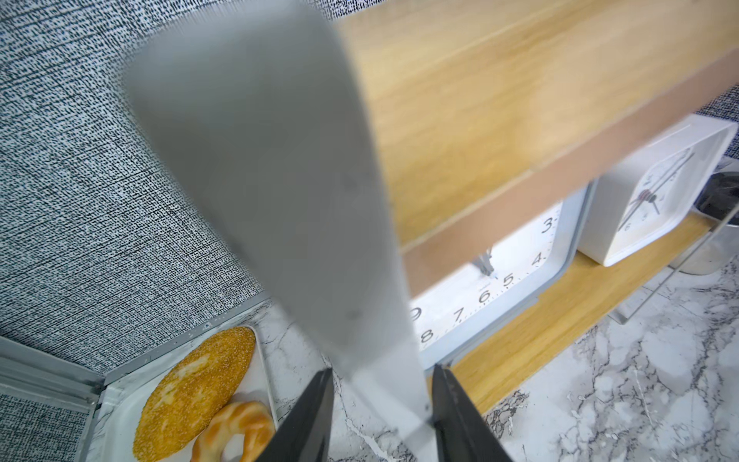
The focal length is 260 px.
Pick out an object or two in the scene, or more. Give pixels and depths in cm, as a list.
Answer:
- small white square clock (656, 193): 18.0 cm
- grey-blue clock (499, 287): 17.7 cm

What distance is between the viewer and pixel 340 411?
312 millimetres

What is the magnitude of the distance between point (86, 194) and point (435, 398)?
18.07 inches

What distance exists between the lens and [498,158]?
0.06 meters

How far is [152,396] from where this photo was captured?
32.0 centimetres

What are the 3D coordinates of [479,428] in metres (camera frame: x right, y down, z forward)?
(0.025, 0.045, 0.065)

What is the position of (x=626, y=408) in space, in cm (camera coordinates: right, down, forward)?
(25.6, 16.7, 26.5)

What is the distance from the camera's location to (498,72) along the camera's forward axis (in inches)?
2.96

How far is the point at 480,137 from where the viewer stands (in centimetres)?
6.4

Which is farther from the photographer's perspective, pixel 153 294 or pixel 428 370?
pixel 153 294

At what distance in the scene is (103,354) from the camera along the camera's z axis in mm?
431

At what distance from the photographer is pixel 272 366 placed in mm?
366

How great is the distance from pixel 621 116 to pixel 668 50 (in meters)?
0.03

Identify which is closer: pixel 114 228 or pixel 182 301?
pixel 114 228

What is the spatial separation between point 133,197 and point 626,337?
0.64 m

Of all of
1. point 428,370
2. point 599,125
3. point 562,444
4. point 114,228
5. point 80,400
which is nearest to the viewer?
point 599,125

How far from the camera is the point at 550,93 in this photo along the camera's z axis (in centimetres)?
7.0

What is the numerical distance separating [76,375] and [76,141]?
36.2cm
